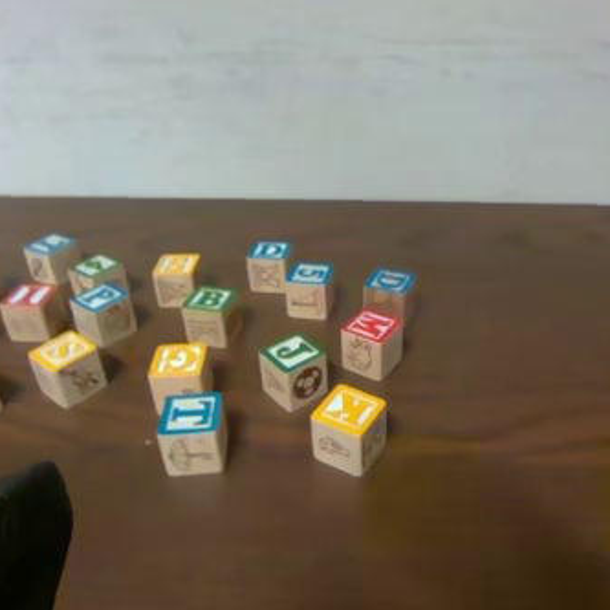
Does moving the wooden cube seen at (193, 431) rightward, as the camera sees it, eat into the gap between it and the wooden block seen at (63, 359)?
no
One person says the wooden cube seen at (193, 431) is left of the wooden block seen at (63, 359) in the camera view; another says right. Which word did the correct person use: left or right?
right
